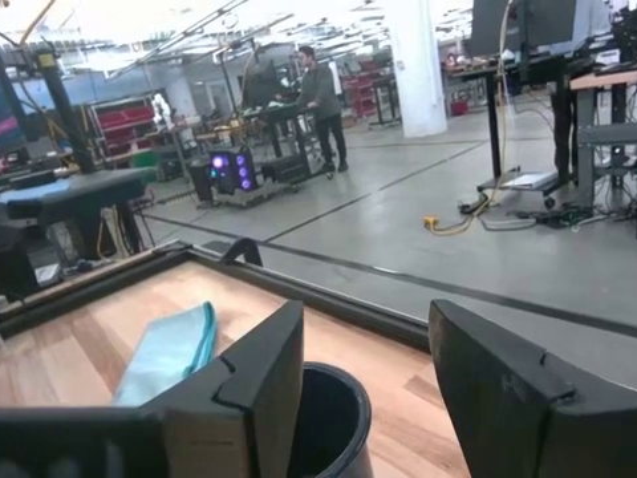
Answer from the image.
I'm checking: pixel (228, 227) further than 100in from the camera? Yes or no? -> yes
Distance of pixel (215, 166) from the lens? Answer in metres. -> about 5.182m
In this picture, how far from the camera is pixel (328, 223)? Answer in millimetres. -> about 3810mm
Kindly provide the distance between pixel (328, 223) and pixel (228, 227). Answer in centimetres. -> about 109.9cm
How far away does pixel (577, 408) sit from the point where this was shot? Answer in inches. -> about 2.2in
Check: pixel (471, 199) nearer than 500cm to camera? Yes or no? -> yes
